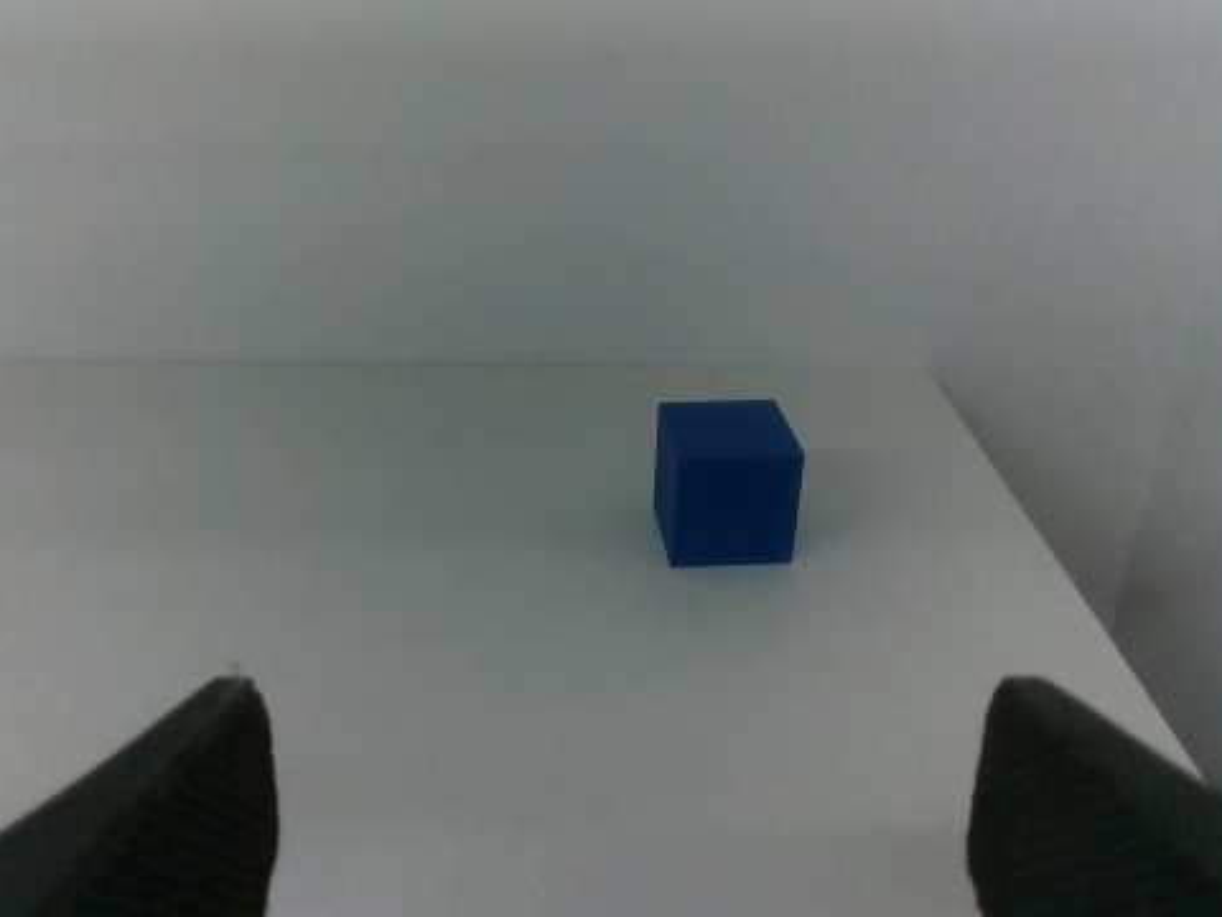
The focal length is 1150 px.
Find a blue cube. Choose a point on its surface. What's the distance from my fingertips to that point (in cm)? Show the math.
Where the fingertips would meet: at (629, 762), depth ≈ 11.9 cm
Blue cube: at (724, 480), depth ≈ 45.1 cm
Ahead = object depth - fingertip depth = 45.1 - 11.9 = 33.2 cm
Right of the fingertips ≈ 5.5 cm
Down from the fingertips ≈ -2.2 cm
Distance = √(ahead² + right² + down²) = √(33.2² + 5.5² + (-2.2)²) = 33.7 cm
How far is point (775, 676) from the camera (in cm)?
41.3
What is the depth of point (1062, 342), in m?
0.66
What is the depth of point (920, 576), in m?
0.47
